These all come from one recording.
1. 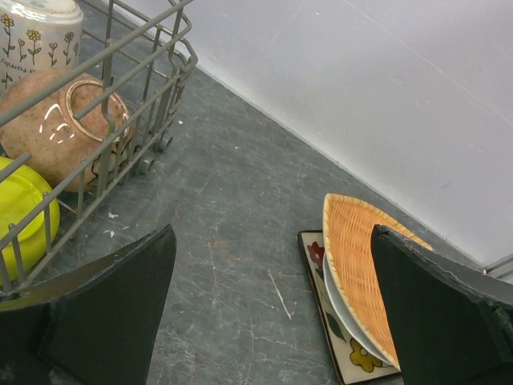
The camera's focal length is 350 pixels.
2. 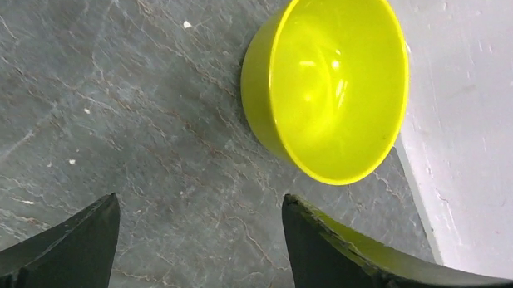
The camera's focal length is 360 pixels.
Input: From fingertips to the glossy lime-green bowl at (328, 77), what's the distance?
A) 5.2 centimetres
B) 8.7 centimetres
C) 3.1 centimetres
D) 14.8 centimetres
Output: D
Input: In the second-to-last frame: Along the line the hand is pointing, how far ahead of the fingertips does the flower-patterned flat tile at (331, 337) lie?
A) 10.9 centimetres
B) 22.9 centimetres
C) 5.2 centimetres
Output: C
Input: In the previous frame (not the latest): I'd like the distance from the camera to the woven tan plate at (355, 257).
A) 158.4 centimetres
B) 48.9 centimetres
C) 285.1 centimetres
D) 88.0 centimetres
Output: B
